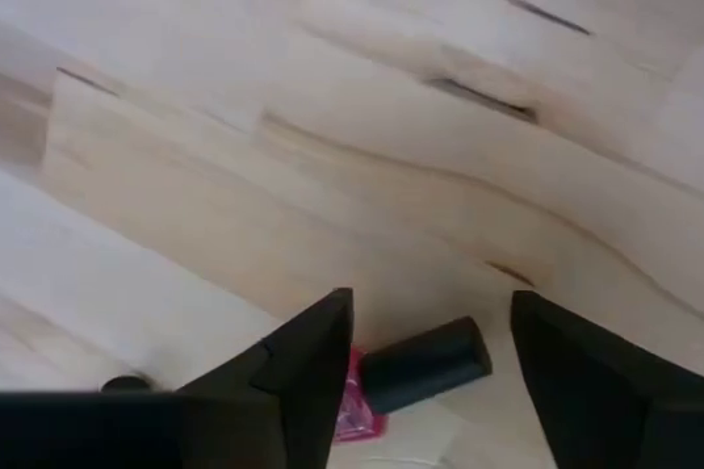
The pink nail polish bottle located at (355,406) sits 4 in from the camera.
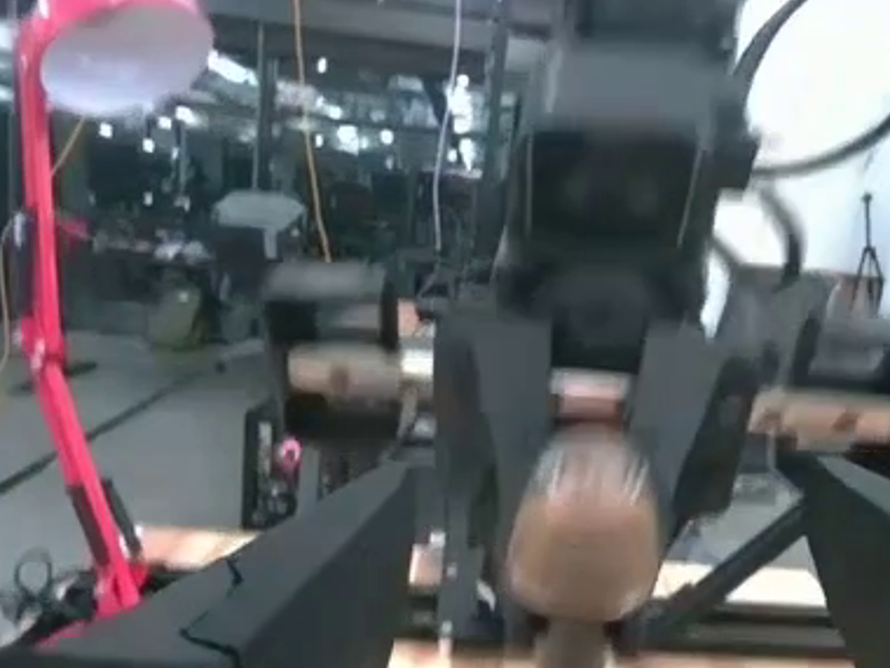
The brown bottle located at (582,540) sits 5 in from the camera.
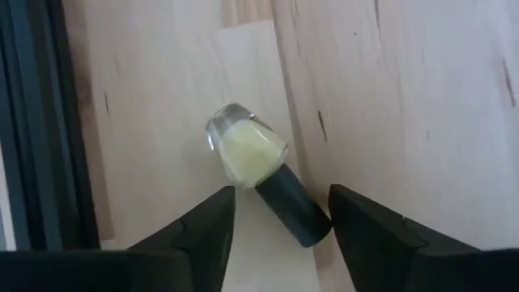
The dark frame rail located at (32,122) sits 4 in from the camera.
